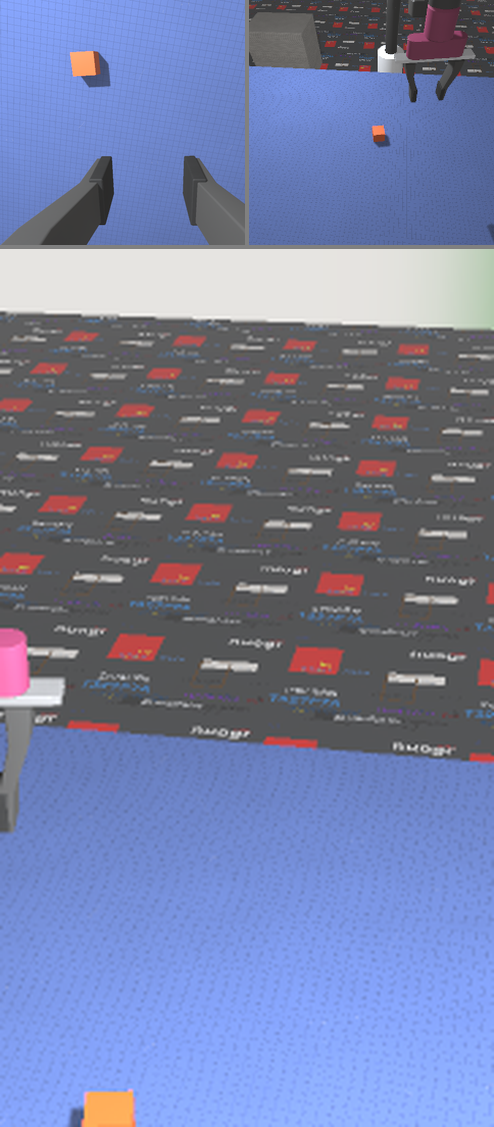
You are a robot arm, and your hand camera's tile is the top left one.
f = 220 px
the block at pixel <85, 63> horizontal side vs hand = Left.
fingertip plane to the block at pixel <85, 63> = 15.9 centimeters.
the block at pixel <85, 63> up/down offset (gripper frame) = 6.1 centimeters up.
